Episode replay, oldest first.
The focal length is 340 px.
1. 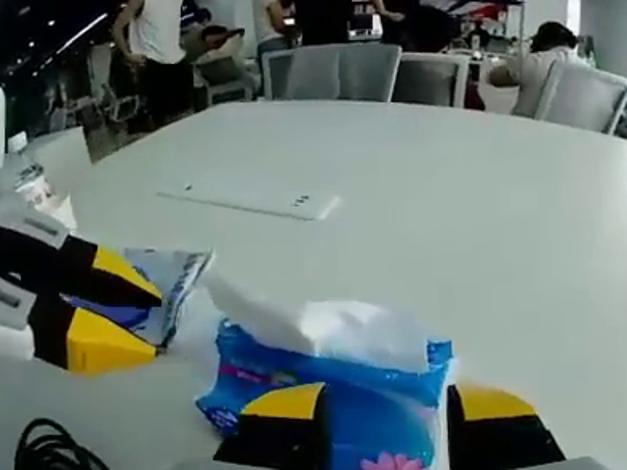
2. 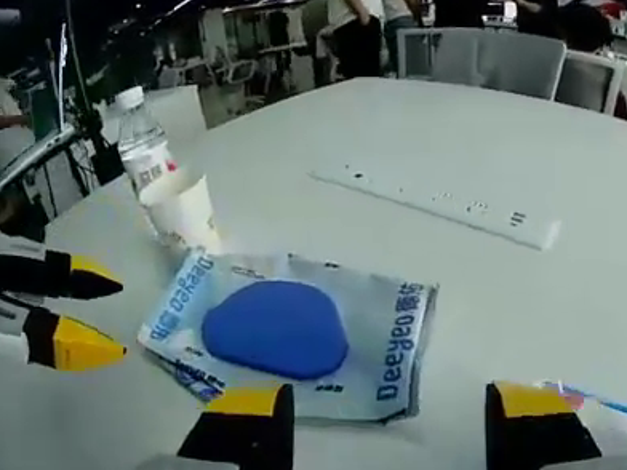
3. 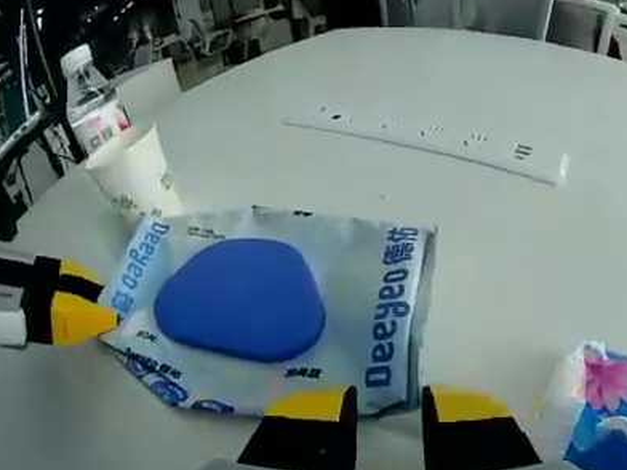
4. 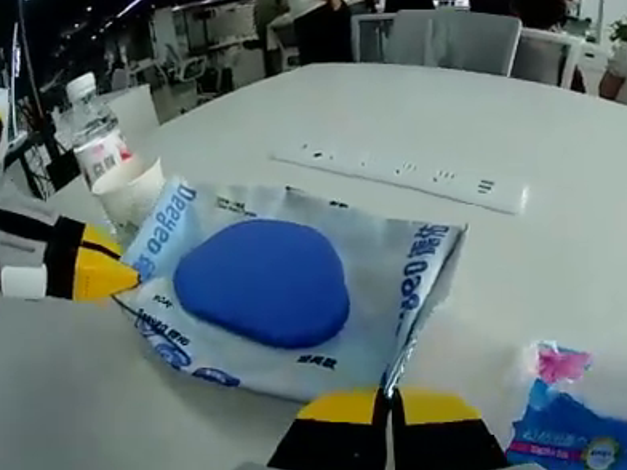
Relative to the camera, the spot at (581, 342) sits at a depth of 15 cm.
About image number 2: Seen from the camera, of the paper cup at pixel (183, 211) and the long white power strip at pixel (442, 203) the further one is the long white power strip.
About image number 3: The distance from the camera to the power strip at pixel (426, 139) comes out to 30 cm.
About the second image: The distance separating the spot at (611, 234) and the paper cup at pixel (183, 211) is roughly 42 cm.
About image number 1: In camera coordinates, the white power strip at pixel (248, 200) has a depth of 44 cm.
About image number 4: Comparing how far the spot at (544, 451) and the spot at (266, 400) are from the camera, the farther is the spot at (266, 400).
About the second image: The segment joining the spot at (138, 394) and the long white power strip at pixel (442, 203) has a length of 34 cm.
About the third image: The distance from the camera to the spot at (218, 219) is 24 cm.
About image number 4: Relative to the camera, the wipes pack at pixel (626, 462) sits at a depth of 7 cm.
